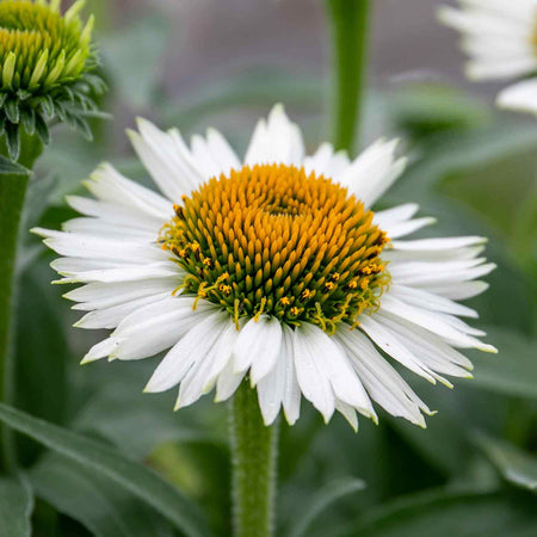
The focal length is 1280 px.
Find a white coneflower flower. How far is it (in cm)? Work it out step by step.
Location: (271, 275)
Edge pixels: (38, 232), (493, 350)
Apparent span = √((493 - 38)² + (350 - 232)²) = 470 px
True span ≈ 8.1 cm
Depth = focal length · true span / apparent span = 1280 · 8.1 / 470 = 22.1 cm
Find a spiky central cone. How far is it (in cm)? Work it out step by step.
Location: (279, 246)
Edge pixels: (165, 224), (387, 272)
Apparent span = √((387 - 165)² + (272 - 224)²) = 227 px
True span ≈ 3.9 cm
Depth = focal length · true span / apparent span = 1280 · 3.9 / 227 = 22.0 cm
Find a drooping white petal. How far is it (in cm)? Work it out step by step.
Location: (100, 247)
Edge pixels: (32, 232), (167, 257)
Apparent span = √((167 - 32)² + (257 - 232)²) = 137 px
True span ≈ 2.4 cm
Depth = focal length · true span / apparent span = 1280 · 2.4 / 137 = 22.4 cm
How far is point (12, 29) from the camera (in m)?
0.218
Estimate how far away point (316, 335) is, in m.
0.213
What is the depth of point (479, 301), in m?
0.316
